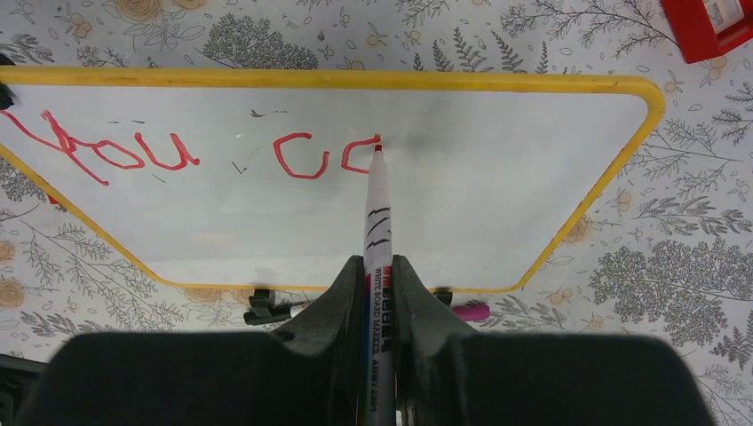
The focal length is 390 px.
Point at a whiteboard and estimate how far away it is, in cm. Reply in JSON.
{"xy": [239, 215], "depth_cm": 22.4}
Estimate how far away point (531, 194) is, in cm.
20.5
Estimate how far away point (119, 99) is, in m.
0.151
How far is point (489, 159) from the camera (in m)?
0.181
